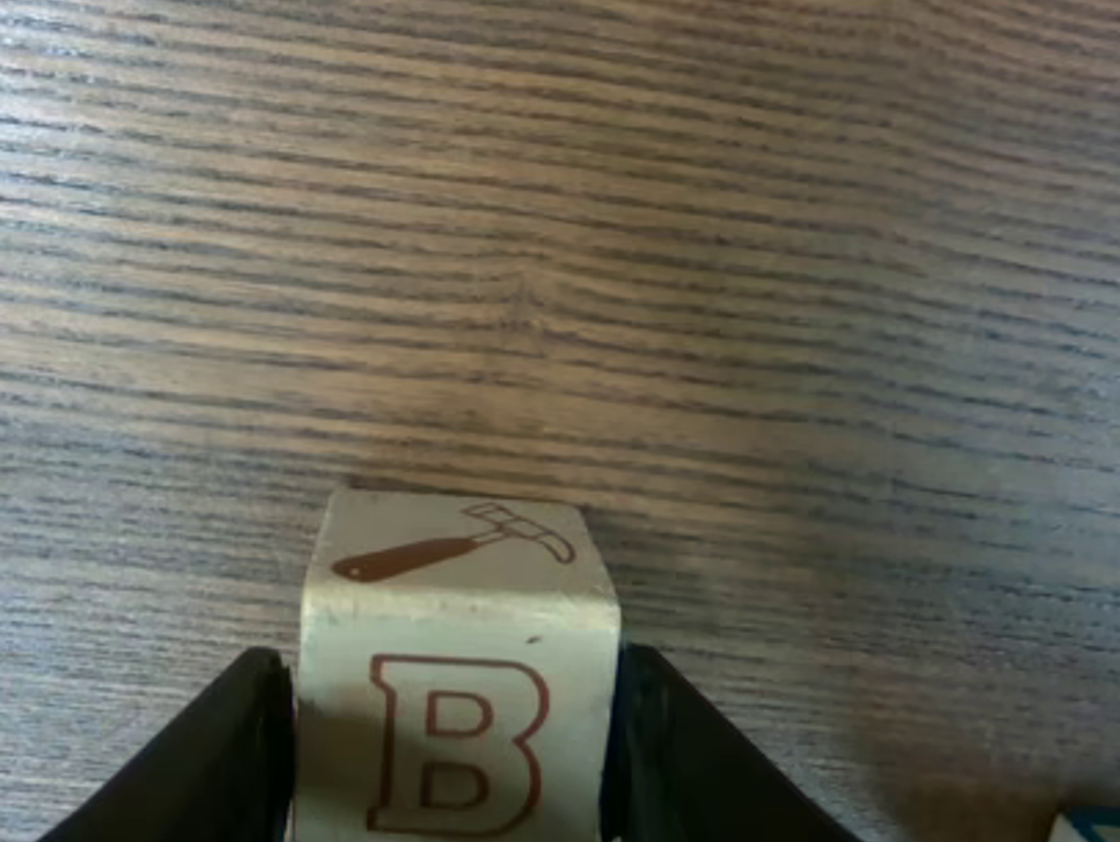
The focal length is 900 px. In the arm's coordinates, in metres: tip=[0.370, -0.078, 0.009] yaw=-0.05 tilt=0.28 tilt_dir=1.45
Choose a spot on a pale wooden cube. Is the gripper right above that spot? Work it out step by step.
Pale wooden cube: pixel (459, 594)
Spot straight below the gripper: (448, 694)
Error right in the picture: about 0.000 m
Error up in the picture: about 0.014 m
Picture right, in the arm's axes = (cos(yaw), sin(yaw)) = (cos(-0.05), sin(-0.05)) = (0.999, -0.050)
Picture up, in the arm's axes = (-sin(yaw), cos(yaw)) = (0.050, 0.999)
Move = error right * picture right + error up * picture up = 0.000 * (0.999, -0.050) + 0.014 * (0.050, 0.999) = (0.001, 0.014) m
Goal = tip + move = (0.370, -0.078) + (0.001, 0.014) = (0.371, -0.064) m
Distance to move = sqrt(0.001^2 + 0.014^2) = 0.014 m
Lined up (within 0.02 m)? 0.014 < 0.02, so yes
